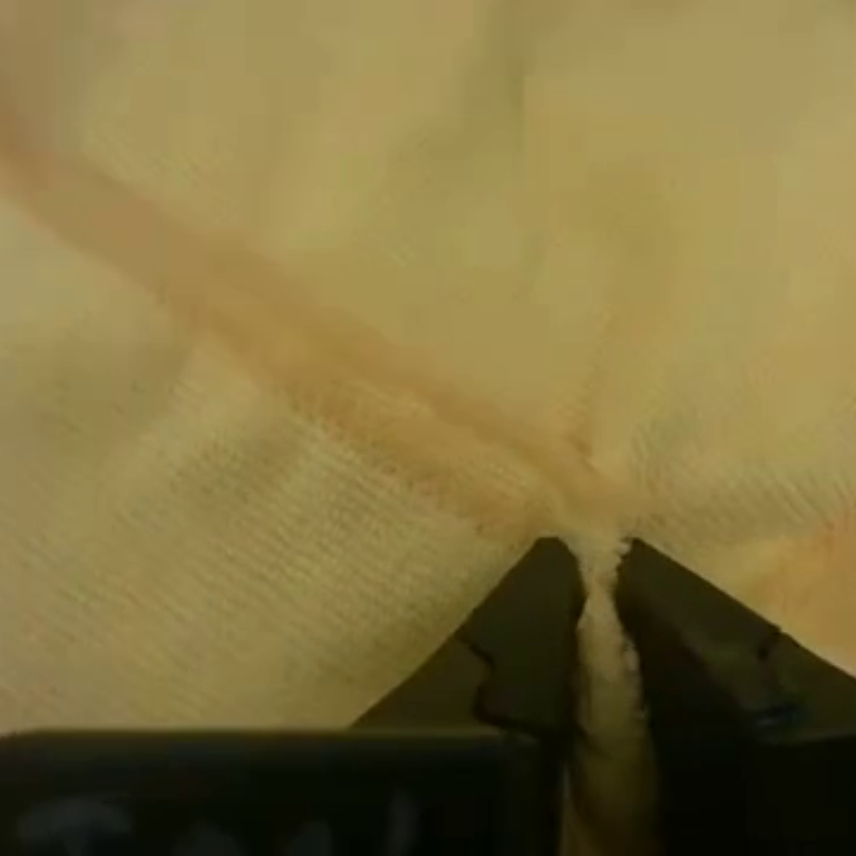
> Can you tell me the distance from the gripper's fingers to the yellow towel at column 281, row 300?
about 0.06 m
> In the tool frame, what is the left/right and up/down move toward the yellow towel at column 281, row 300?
0.05 m left / 0.03 m up
